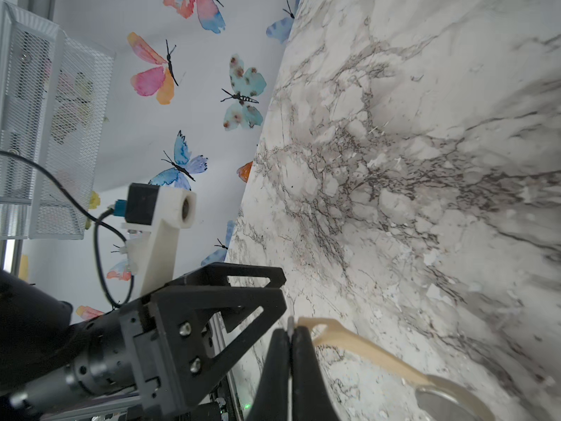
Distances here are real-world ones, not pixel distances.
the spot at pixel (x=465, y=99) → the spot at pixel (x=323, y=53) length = 249 mm
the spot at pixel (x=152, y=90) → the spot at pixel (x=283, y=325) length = 489 mm
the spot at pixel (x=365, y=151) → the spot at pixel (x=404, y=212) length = 80 mm
